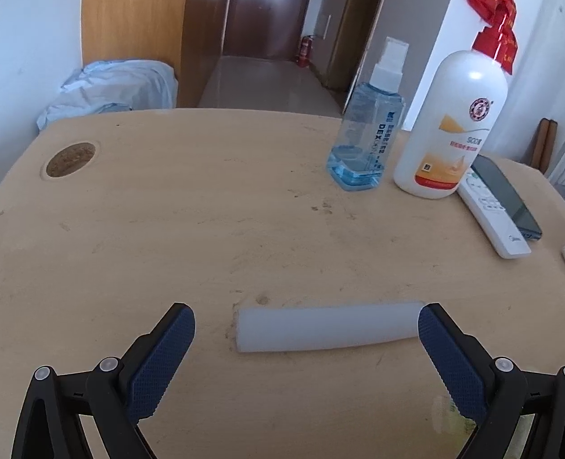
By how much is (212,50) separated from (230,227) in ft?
8.856

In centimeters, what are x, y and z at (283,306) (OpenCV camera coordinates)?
(0.0, 4.2, 14.8)

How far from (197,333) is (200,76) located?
85.45 inches

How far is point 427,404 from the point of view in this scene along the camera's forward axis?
0.113 meters

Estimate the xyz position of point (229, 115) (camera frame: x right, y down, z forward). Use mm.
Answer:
(-61, -128, 291)

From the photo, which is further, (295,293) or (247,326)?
(295,293)

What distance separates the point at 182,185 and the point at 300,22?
3859 millimetres

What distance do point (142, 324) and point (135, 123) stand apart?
231mm

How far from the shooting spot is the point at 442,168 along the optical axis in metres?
0.209

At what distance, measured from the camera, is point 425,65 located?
1156mm

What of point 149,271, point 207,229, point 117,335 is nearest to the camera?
point 117,335

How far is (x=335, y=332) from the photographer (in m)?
0.136

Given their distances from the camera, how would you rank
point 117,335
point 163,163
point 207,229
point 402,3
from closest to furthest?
point 117,335 < point 207,229 < point 163,163 < point 402,3

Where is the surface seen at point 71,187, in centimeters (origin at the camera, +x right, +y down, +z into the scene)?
(-18.2, -3.4, 18.3)

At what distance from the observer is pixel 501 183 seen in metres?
0.279

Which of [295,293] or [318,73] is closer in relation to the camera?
[295,293]

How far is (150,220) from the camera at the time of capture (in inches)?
6.89

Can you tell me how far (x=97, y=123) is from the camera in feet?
0.839

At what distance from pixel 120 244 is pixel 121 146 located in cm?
12.5

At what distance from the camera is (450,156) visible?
0.655 feet

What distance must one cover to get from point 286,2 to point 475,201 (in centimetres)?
382.0

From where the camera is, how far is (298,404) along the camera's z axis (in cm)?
11.2

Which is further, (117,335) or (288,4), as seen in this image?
(288,4)
